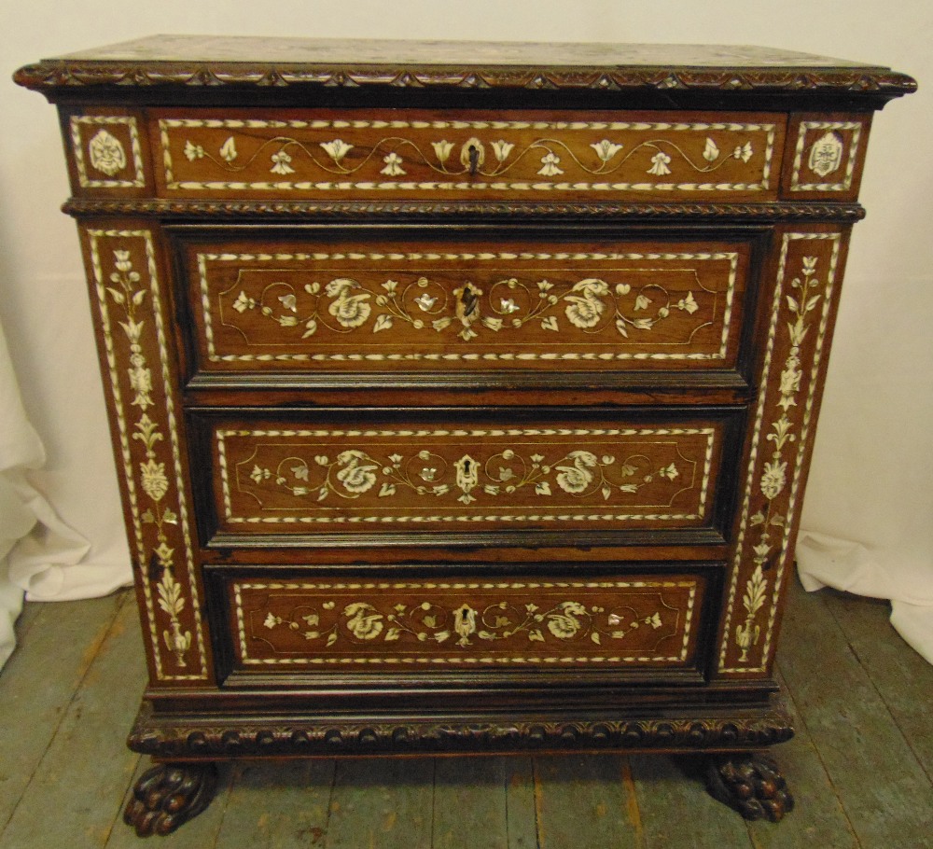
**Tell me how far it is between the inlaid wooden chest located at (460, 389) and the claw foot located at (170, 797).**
70 cm

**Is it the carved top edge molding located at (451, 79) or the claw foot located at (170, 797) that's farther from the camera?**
the claw foot

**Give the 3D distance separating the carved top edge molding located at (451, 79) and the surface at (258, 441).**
50 cm

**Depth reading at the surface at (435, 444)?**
176 cm

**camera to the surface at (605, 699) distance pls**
191 cm

